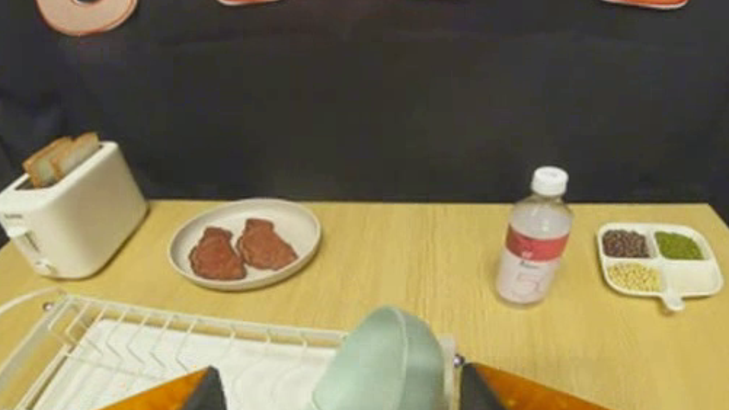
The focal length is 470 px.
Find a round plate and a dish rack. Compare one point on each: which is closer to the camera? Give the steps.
Round plate: at (296, 224), depth ≈ 67.7 cm
Dish rack: at (102, 348), depth ≈ 47.9 cm
Comparison: 47.9 < 67.7
Answer: dish rack
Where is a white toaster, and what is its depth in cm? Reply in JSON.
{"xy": [70, 220], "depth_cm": 55.6}
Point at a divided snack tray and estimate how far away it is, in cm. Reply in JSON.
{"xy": [691, 275], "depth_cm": 45.1}
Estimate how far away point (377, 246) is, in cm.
62.2
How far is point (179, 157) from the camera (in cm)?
81.0
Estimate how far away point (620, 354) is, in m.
0.394
